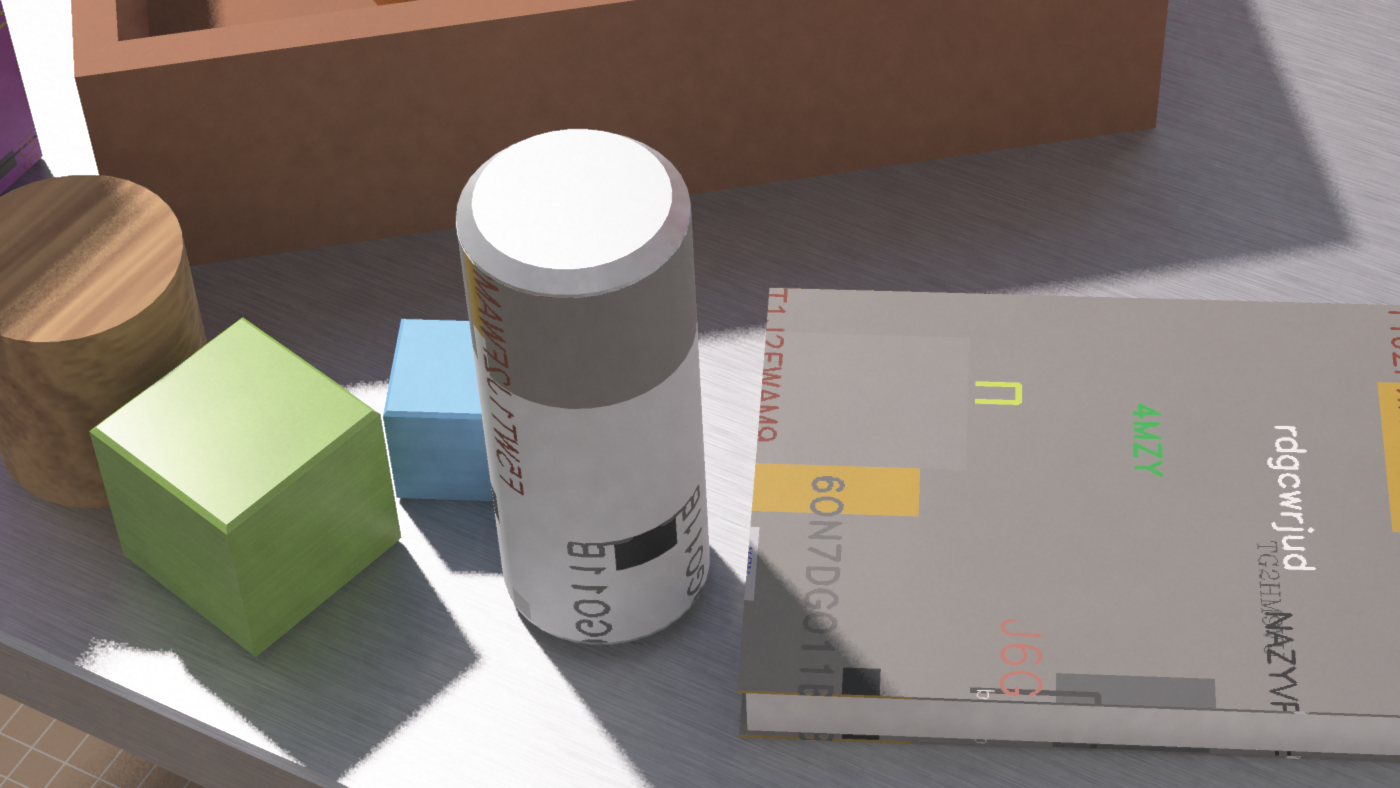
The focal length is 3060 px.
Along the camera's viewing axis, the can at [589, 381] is 0.69 metres out.
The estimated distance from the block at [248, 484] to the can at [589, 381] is 0.10 metres.
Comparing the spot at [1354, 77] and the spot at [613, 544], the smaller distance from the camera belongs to the spot at [613, 544].
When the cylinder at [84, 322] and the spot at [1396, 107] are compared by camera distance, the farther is the spot at [1396, 107].
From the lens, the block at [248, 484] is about 0.74 metres away.
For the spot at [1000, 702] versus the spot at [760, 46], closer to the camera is the spot at [1000, 702].
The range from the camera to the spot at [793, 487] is 0.78 metres.
